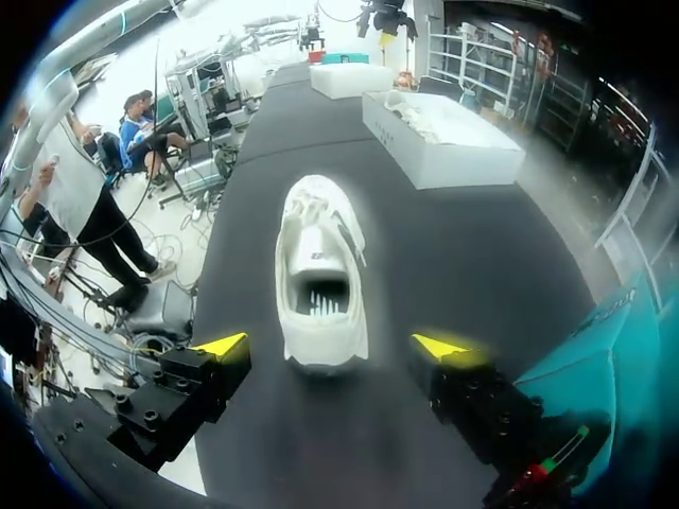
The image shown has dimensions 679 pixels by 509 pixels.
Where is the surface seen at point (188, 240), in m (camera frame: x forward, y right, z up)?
(1.442, -1.091, 0.119)

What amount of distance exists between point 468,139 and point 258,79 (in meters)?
4.038

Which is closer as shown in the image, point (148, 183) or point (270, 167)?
point (270, 167)

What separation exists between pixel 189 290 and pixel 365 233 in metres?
1.236

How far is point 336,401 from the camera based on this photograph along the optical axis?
202 mm

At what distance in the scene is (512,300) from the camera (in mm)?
242

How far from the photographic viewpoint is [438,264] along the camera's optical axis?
11.44 inches

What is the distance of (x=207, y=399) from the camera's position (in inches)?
2.46

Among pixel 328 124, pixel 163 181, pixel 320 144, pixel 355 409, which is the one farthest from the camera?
pixel 163 181

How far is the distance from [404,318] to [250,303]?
19.6cm

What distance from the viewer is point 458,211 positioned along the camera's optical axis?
34.8 cm

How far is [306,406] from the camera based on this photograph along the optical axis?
0.200 metres

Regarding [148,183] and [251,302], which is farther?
[148,183]

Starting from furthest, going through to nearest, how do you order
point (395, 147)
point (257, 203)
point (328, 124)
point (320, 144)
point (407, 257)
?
point (328, 124), point (320, 144), point (395, 147), point (257, 203), point (407, 257)

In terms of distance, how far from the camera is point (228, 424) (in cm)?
18.4

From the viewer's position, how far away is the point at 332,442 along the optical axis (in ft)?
0.569

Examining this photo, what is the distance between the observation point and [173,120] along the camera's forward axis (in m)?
1.460

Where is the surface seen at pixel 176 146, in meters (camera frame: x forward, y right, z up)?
(1.865, -1.770, 1.239)

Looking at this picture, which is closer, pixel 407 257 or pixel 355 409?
pixel 355 409

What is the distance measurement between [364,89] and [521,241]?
2.948 feet

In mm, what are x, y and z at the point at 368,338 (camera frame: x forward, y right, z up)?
(241, 41, -95)

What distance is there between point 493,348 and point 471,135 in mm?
581

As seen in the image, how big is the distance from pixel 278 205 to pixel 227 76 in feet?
11.846
